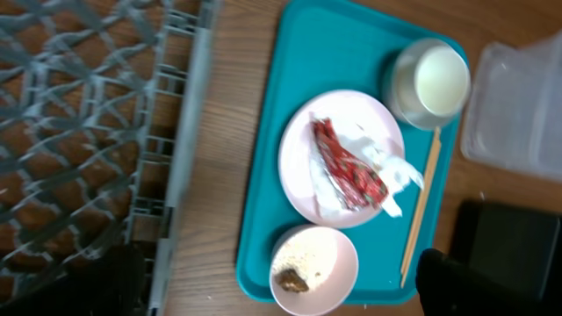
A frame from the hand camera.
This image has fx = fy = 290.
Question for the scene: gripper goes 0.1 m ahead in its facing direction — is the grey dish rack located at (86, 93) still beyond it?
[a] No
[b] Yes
b

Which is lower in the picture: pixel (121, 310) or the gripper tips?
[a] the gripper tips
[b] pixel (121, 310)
b

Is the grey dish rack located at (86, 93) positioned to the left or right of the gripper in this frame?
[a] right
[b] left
b

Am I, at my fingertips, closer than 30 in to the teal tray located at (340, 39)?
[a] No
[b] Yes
b

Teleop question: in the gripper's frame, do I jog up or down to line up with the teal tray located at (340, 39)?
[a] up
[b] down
a

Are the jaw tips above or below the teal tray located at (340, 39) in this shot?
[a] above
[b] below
b

